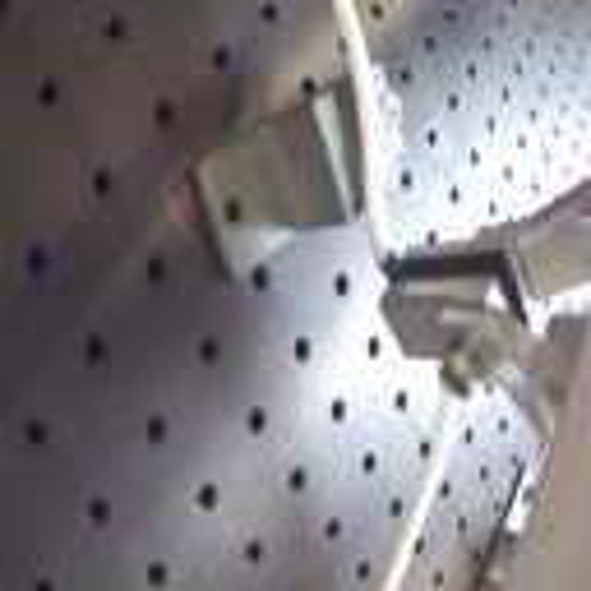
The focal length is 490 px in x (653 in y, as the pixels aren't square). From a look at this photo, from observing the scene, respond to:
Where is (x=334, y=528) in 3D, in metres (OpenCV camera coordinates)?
(0.014, 0.068, 0.182)

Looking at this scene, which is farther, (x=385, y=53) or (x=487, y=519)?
(x=487, y=519)

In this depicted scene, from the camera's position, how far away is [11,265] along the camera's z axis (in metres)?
0.111

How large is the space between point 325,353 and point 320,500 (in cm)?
4.1

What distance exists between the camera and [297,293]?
16.6 centimetres

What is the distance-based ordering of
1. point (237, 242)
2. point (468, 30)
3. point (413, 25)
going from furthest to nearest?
1. point (468, 30)
2. point (413, 25)
3. point (237, 242)

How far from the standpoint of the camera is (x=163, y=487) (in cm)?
13.7

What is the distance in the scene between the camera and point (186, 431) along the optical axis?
142mm

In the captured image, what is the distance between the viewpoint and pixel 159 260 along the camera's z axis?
0.138m

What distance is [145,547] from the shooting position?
0.133 m

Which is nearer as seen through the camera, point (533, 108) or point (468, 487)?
point (468, 487)

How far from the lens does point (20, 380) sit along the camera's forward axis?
0.369ft

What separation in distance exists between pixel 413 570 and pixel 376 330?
9.0cm

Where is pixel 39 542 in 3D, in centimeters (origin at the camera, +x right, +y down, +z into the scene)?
(-7.2, 5.0, 11.4)

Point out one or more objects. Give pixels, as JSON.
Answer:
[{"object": "cable", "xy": [371, 140]}]

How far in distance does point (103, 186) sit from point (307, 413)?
0.291ft

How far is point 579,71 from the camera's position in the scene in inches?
12.99
